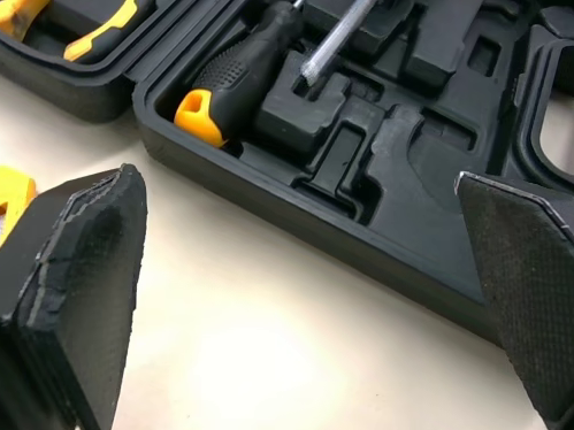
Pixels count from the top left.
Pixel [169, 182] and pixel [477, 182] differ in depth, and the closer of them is pixel [477, 182].
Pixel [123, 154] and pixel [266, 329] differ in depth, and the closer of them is pixel [266, 329].
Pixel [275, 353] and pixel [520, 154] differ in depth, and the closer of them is pixel [275, 353].
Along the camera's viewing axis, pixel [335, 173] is 17.5 cm out.
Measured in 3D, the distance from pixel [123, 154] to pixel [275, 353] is 9.9 cm.
